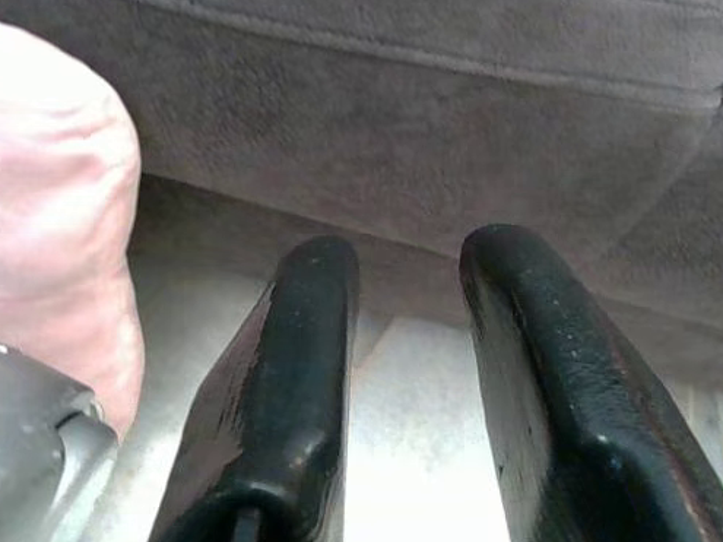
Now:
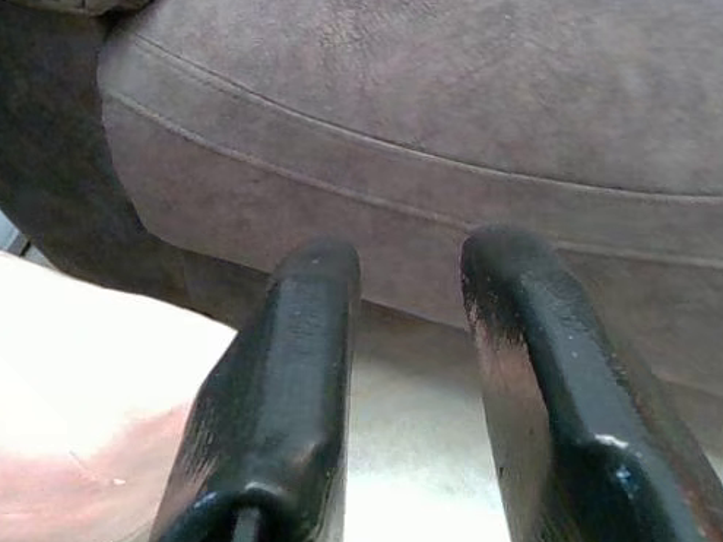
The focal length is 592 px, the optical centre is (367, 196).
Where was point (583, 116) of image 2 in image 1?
out of view
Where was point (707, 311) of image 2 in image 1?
[396, 130]
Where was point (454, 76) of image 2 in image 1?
out of view
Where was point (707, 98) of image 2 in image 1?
out of view
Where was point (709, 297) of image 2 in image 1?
[395, 106]
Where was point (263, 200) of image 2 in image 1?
out of view
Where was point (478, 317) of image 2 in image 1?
on the gripper
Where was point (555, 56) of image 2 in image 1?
out of view
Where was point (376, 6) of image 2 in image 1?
out of view
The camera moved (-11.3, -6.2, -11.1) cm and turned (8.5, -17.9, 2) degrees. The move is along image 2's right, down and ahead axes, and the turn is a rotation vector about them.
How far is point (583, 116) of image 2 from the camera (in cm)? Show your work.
In image 1: out of view, so can't triangulate
Depth ≈ 31.8 cm
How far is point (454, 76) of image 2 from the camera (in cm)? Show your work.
In image 1: out of view, so can't triangulate
Depth ≈ 32.9 cm
